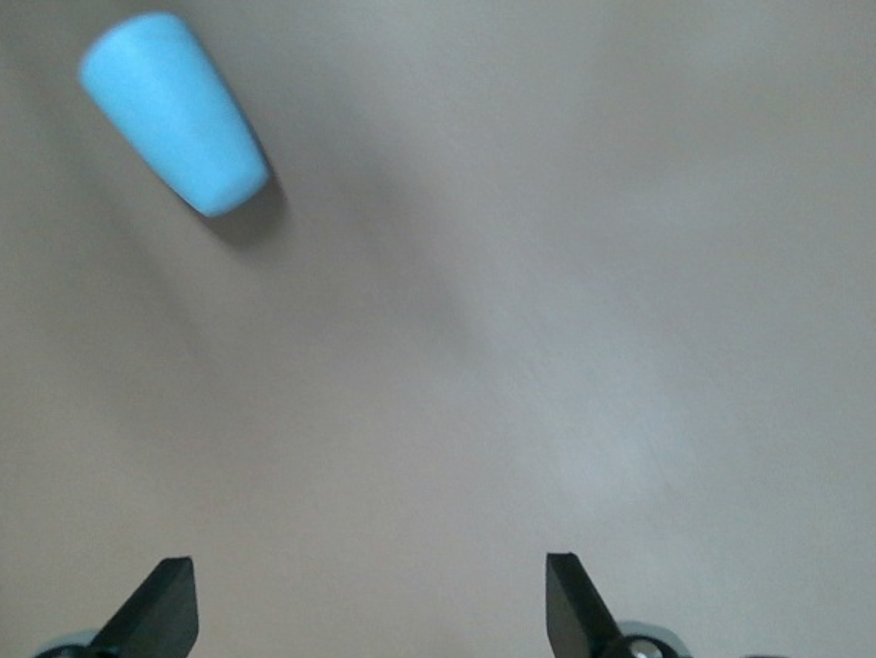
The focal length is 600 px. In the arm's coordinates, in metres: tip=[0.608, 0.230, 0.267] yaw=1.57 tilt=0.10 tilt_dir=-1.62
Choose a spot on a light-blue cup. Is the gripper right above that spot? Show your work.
Light-blue cup: at (149, 74)
Where the gripper would land: (431, 389)
Error right in the image ≈ -0.162 m
Error up in the image ≈ 0.203 m
Image right, in the arm's axes = (cos(yaw), sin(yaw)) = (cos(1.57), sin(1.57)) = (0.001, 1.000)
Image up, in the arm's axes = (-sin(yaw), cos(yaw)) = (-1.000, 0.001)
Move = error right * image right + error up * image up = -0.162 * (0.001, 1.000) + 0.203 * (-1.000, 0.001) = (-0.203, -0.162) m
Target = tip + move = (0.608, 0.230) + (-0.203, -0.162) = (0.405, 0.068) m
Length of the move = sqrt((-0.203)^2 + (-0.162)^2) = 0.260 m
Lined up (within 0.02 m)? 0.260 >= 0.02, so no
